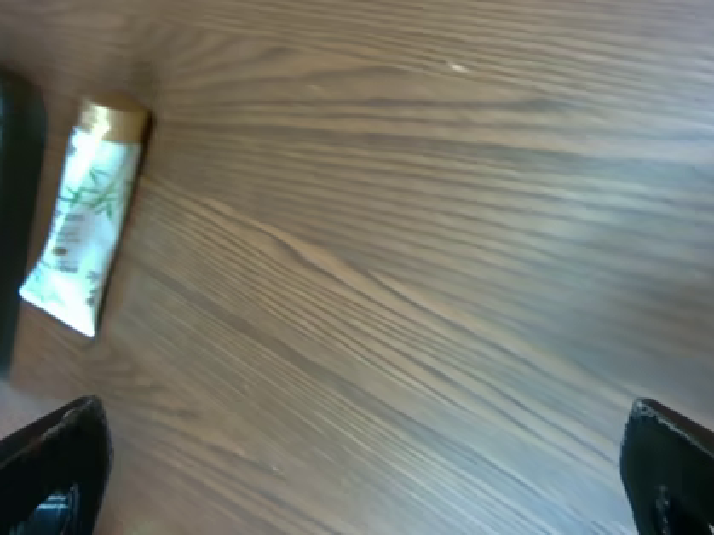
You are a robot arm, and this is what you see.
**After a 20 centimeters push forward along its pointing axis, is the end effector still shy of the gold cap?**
yes

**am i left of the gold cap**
no

